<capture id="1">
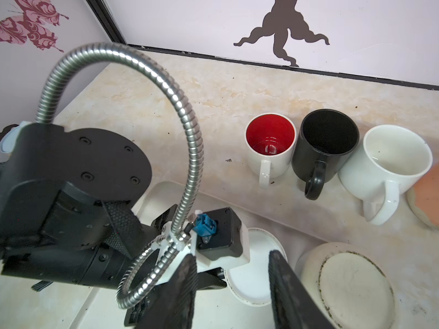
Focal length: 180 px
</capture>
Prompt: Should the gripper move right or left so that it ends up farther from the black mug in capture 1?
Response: Left

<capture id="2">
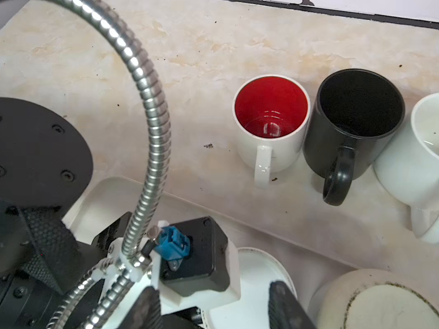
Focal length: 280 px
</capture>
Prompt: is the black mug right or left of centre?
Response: Right

